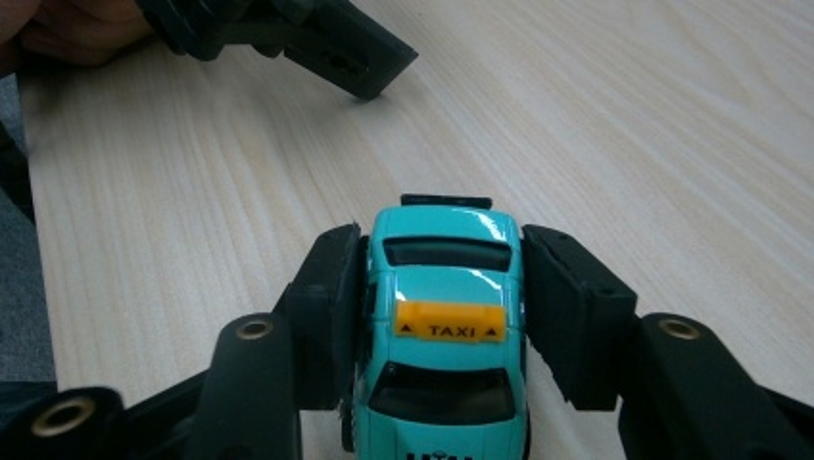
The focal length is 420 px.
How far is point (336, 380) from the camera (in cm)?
7.1
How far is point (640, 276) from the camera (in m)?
0.122
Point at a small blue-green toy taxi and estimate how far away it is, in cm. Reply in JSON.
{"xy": [442, 326], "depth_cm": 6.9}
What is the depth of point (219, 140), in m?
0.148
